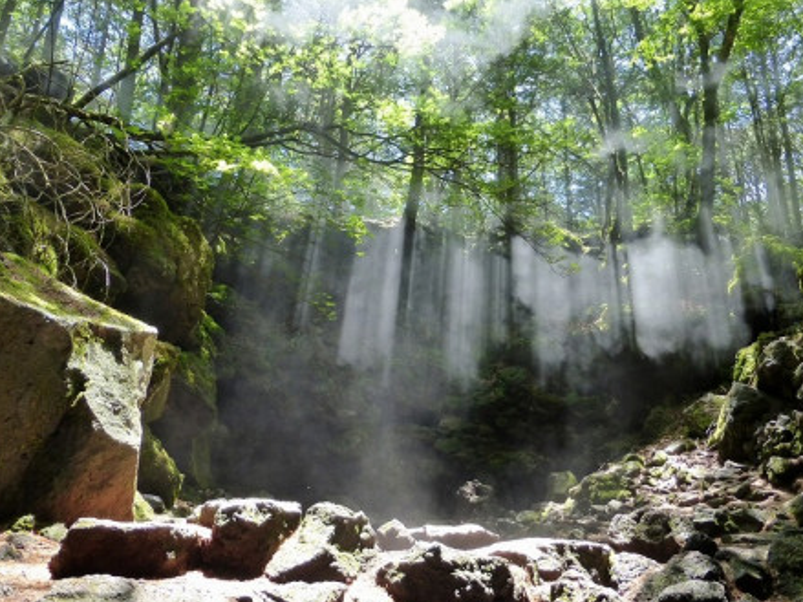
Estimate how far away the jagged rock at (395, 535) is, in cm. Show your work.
Opposite edges: (376, 539), (414, 539)
True size ≈ 22.3 cm
Apparent size = 414 - 376 = 38 px
Focal length ≈ 560 px
Depth = focal length * true size / apparent size = 560 * 22.3 / 38 = 328.6 cm
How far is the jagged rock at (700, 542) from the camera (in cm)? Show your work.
Opposite edges: (682, 541), (718, 548)
True size ≈ 20.1 cm
Apparent size = sqrt((718 - 682)^2 + (548 - 541)^2) = 37 px
Depth = focal length * true size / apparent size = 560 * 20.1 / 37 = 304.2 cm
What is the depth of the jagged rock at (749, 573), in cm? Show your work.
Opposite edges: (726, 547), (765, 599)
True size ≈ 28.2 cm
Apparent size = sqrt((765 - 726)^2 + (599 - 547)^2) = 65 px
Depth = focal length * true size / apparent size = 560 * 28.2 / 65 = 243.0 cm
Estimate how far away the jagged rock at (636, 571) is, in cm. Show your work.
Opposite edges: (611, 567), (661, 567)
True size ≈ 26.8 cm
Apparent size = 661 - 611 = 50 px
Depth = focal length * true size / apparent size = 560 * 26.8 / 50 = 300.2 cm
